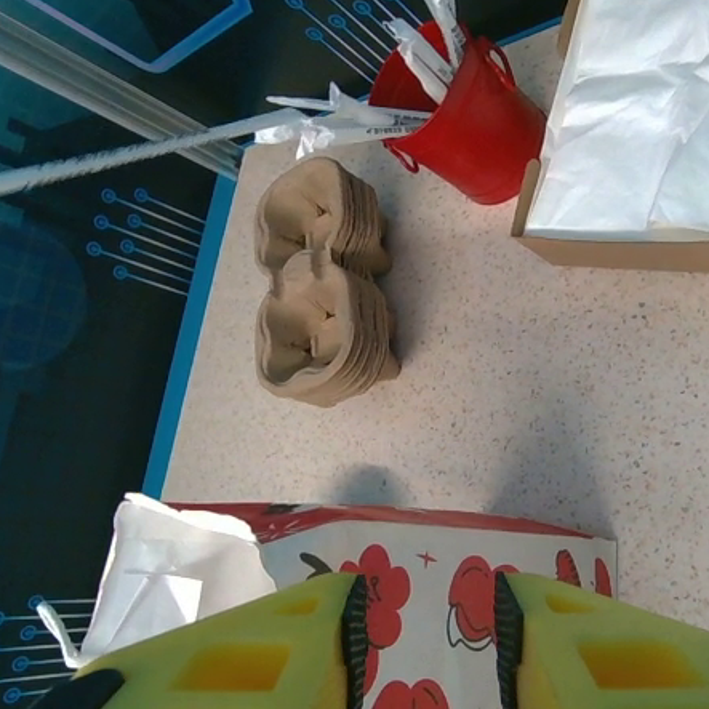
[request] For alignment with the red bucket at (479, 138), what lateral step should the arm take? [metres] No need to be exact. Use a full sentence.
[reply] Laterally, the red bucket at (479, 138) lies away from the gripper tips by 0.04 metres right.
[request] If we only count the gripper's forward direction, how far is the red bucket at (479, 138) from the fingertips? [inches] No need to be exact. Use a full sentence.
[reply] Depth-wise, along the approach, the red bucket at (479, 138) lies in front of the fingers by 16 inches.
